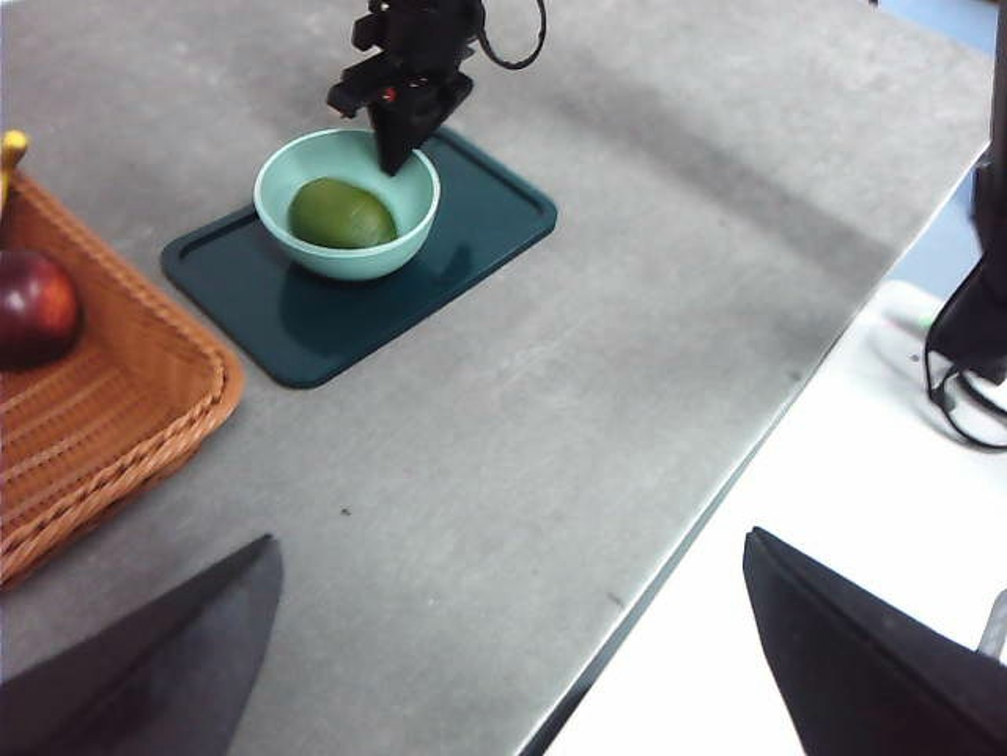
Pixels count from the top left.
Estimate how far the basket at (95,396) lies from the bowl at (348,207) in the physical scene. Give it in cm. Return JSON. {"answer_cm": 19.5}
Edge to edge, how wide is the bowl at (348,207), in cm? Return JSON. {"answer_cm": 12.2}
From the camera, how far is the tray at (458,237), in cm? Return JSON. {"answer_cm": 55.1}
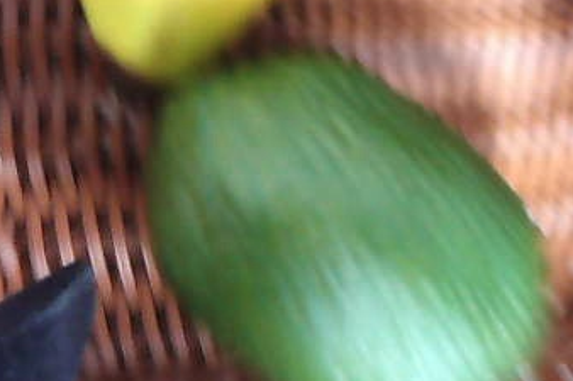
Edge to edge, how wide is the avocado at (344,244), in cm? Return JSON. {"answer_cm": 5.2}
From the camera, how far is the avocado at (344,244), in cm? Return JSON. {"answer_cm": 11.8}
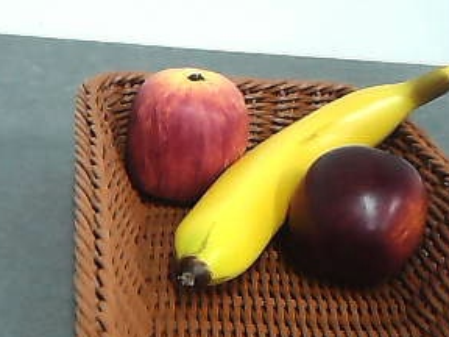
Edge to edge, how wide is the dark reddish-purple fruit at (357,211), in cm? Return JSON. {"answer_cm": 6.4}
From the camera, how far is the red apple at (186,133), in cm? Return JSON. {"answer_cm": 38.1}
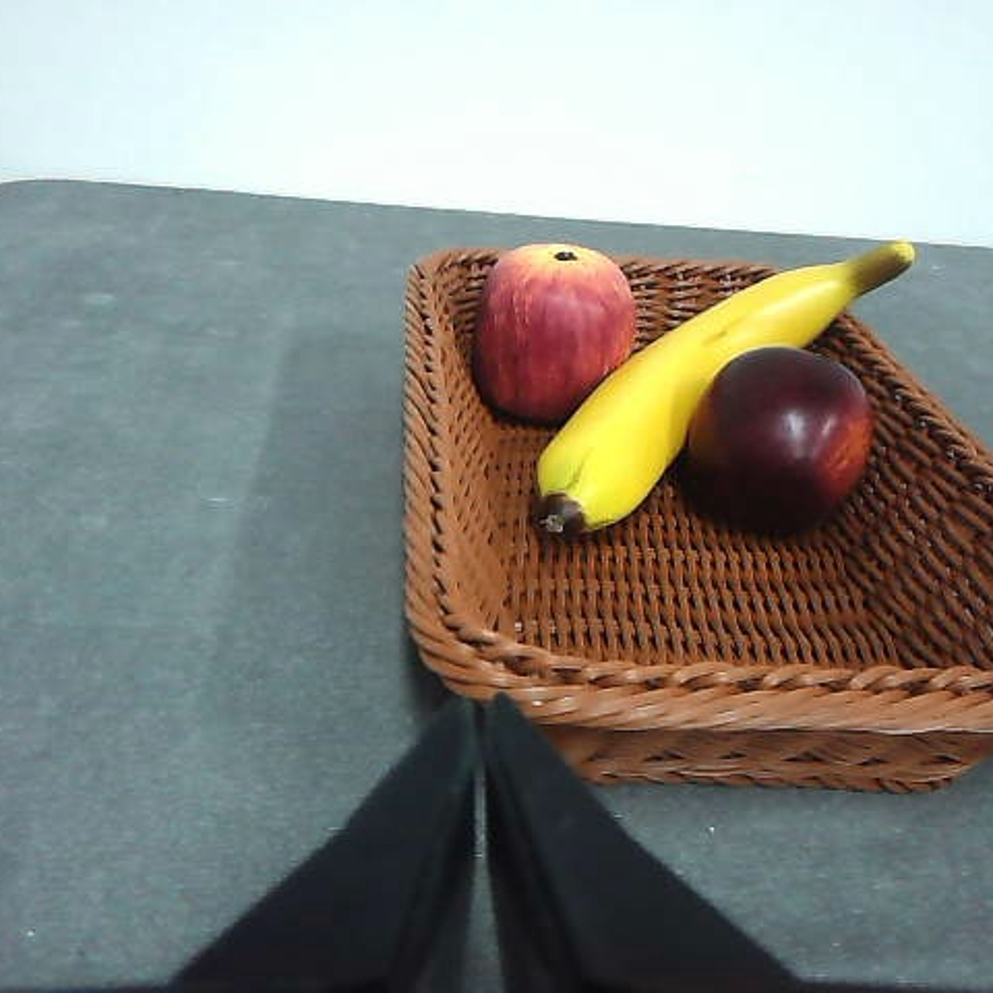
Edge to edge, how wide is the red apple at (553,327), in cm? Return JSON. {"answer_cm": 6.8}
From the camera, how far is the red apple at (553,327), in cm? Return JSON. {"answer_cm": 38.0}
